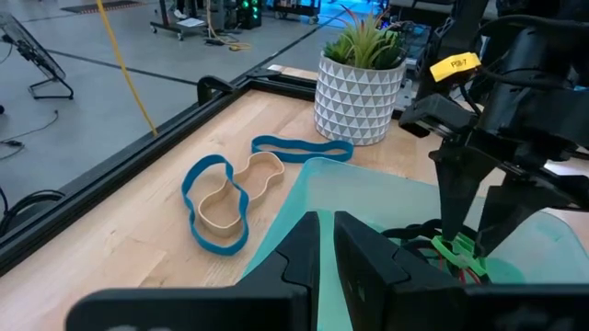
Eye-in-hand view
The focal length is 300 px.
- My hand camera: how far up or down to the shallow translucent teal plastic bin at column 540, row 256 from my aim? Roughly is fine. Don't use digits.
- One hundred twenty-four millimetres down
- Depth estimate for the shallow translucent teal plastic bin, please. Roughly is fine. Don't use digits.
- Two hundred eighty-seven millimetres
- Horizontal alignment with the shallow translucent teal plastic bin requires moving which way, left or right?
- Right
